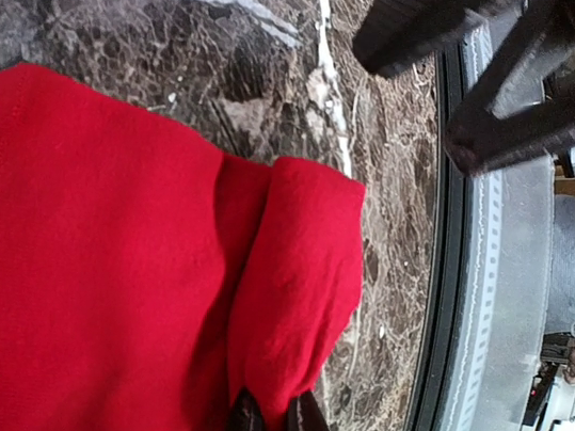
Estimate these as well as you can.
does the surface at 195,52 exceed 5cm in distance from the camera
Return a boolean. True
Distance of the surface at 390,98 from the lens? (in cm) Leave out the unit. 15.8
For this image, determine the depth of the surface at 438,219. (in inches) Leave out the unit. 7.4
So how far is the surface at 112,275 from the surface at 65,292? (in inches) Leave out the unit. 0.4
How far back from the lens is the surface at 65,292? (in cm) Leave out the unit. 6.3
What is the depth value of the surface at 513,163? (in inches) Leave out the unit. 2.7
